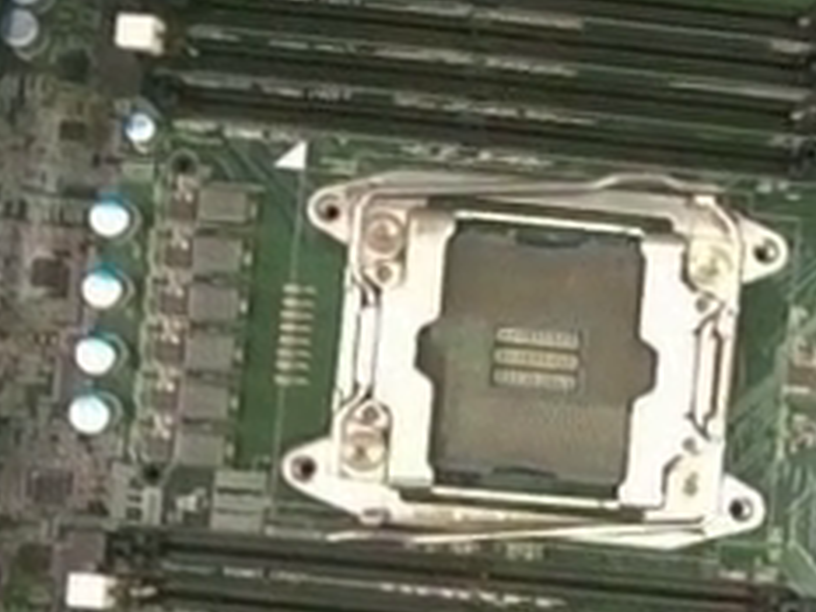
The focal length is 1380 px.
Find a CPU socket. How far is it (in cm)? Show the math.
Position in the image: (541, 333)
Opposite edges: (342, 341), (729, 377)
Apparent span = √((729 - 342)² + (377 - 341)²) = 389 px
Physical span ≈ 8.3 cm
Depth = focal length × physical span / apparent span = 1380 × 8.3 / 389 = 29.4 cm
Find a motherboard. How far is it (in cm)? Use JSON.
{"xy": [432, 361], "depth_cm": 29.4}
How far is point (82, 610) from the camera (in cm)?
29.4
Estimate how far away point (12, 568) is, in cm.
29.4
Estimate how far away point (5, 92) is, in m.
0.294
